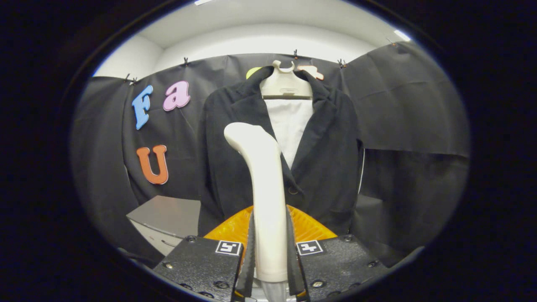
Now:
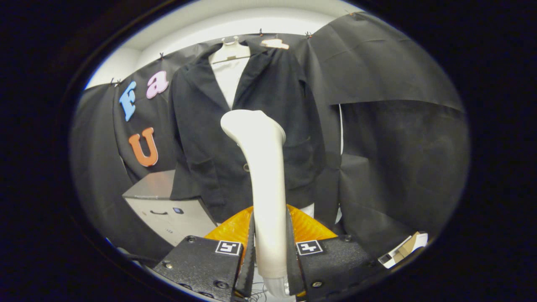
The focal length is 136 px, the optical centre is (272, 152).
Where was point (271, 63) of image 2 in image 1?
[335, 116]
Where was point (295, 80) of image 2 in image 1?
[353, 141]
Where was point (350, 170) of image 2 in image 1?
[363, 210]
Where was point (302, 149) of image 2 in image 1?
[348, 213]
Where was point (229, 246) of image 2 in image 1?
on the gripper
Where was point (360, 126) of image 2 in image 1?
[381, 170]
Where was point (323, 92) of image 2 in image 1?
hidden
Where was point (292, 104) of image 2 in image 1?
[349, 169]
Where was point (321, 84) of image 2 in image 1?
hidden
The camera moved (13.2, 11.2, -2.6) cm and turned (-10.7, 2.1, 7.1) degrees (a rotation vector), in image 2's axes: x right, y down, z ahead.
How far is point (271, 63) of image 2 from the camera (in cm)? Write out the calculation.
In image 1: (335, 116)
Lens distortion: too large to triangulate
Depth by eye ≈ 30.3 cm
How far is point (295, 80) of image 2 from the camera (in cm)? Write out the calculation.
In image 1: (353, 141)
Lens distortion: too large to triangulate
Depth by eye ≈ 32.5 cm
